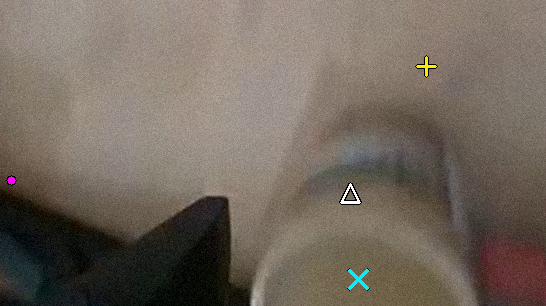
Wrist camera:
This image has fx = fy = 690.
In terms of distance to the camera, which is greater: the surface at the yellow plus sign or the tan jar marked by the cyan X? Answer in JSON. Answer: {"result": "surface at the yellow plus sign"}
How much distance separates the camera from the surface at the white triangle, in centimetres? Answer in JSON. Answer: {"result_cm": 19}
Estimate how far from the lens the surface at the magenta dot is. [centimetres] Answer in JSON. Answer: {"result_cm": 31}
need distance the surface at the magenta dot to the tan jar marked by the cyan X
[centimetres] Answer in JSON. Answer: {"result_cm": 19}
